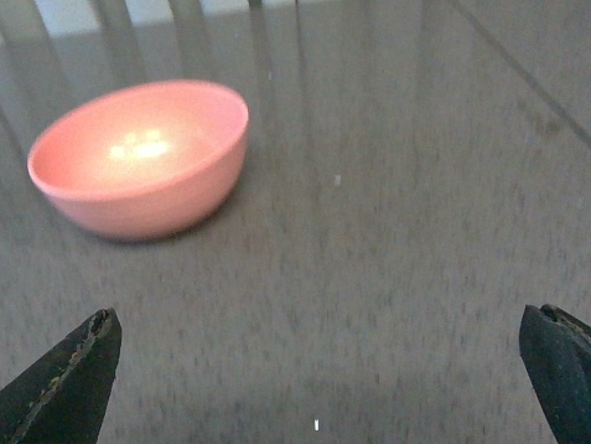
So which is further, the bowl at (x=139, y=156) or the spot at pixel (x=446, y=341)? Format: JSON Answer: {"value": "bowl at (x=139, y=156)"}
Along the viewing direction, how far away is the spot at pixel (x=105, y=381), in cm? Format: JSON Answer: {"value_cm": 9.2}
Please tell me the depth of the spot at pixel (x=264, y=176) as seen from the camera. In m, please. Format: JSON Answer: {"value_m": 0.345}
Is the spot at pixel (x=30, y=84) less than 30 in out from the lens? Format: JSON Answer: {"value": true}
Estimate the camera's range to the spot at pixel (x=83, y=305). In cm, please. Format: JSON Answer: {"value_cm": 26.5}
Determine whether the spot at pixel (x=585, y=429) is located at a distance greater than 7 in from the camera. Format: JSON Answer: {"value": false}
